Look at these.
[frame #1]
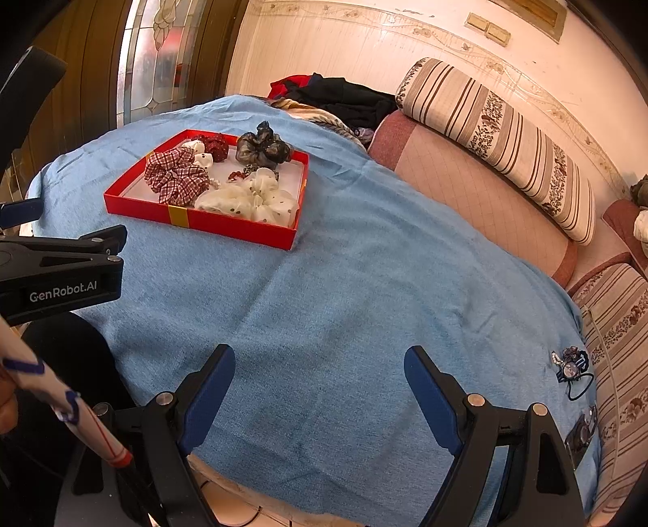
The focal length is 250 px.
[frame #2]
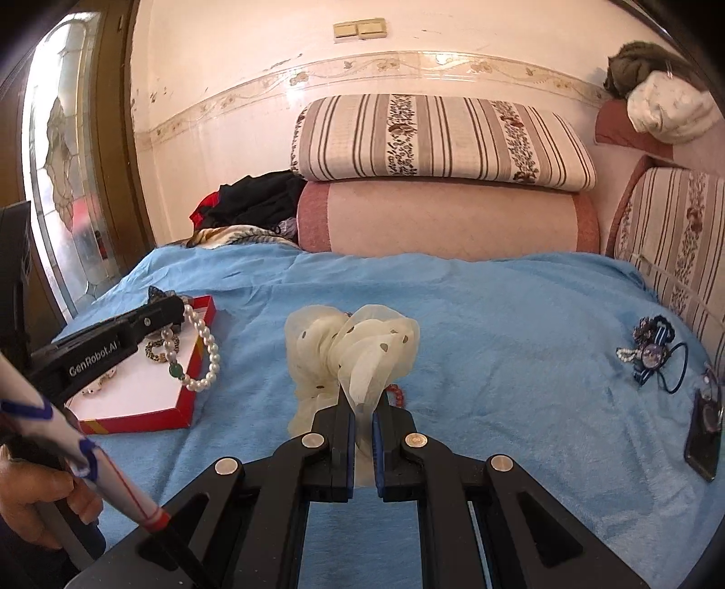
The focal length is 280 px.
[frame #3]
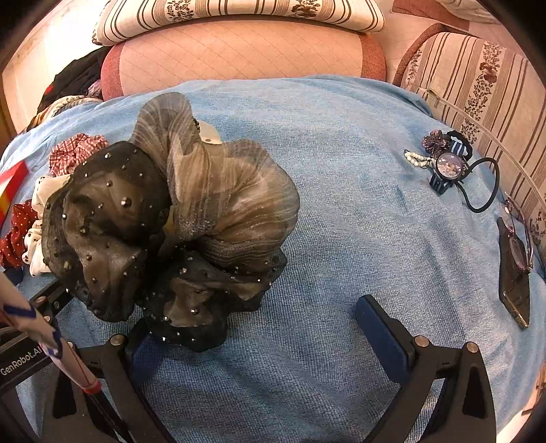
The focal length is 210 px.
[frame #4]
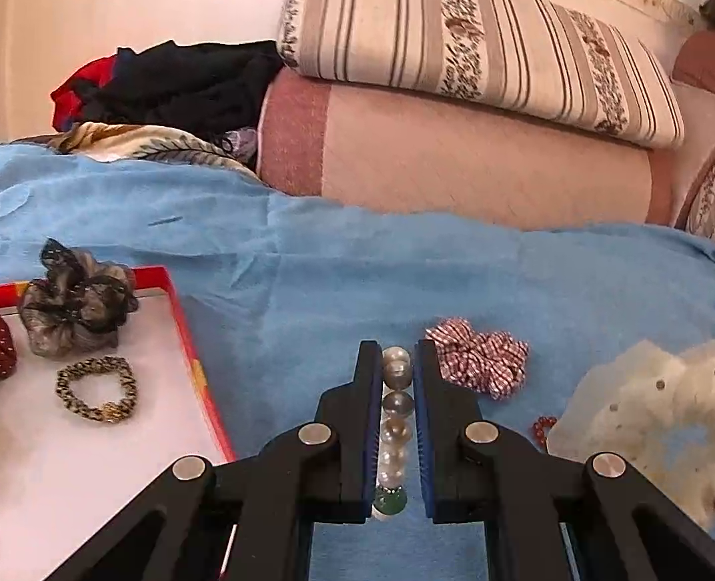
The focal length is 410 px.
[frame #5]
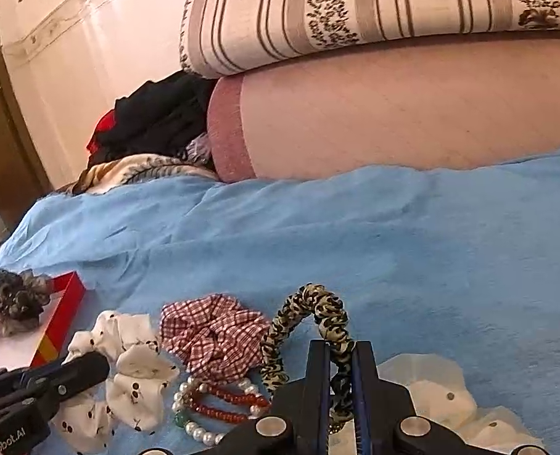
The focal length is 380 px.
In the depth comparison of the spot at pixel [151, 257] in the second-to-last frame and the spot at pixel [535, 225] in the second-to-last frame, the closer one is the spot at pixel [151, 257] in the second-to-last frame.
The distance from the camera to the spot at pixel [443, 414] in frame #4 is 3.4 inches.
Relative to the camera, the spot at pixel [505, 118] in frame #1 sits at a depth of 18.2 inches.
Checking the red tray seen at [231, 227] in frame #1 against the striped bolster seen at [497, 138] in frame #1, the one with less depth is the red tray.
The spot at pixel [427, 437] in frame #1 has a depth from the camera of 7.2 inches.
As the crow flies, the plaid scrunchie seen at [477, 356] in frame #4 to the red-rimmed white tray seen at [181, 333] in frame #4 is 8.8 inches.
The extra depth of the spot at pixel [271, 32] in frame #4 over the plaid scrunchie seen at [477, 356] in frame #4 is 16.5 inches.
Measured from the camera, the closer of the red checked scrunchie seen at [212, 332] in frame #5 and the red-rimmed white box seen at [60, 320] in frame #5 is the red checked scrunchie.
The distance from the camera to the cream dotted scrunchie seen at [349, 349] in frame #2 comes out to 5.0 inches.
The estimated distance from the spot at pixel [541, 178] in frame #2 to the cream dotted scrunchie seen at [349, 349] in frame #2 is 24.0 inches.
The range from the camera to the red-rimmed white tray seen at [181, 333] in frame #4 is 11.4 inches.
